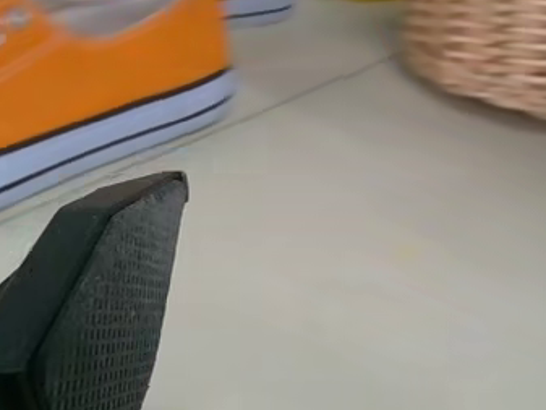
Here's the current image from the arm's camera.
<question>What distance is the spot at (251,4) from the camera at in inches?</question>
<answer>Roughly 19.0 inches.</answer>
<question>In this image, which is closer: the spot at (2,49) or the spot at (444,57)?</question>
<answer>That's the spot at (2,49).</answer>
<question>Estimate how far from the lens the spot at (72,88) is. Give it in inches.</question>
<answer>Its depth is about 11.4 inches.</answer>
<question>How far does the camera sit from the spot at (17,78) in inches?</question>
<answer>That's 10.7 inches.</answer>
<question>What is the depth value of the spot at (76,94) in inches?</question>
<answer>11.4 inches.</answer>
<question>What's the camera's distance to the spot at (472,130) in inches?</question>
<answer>Close to 14.3 inches.</answer>
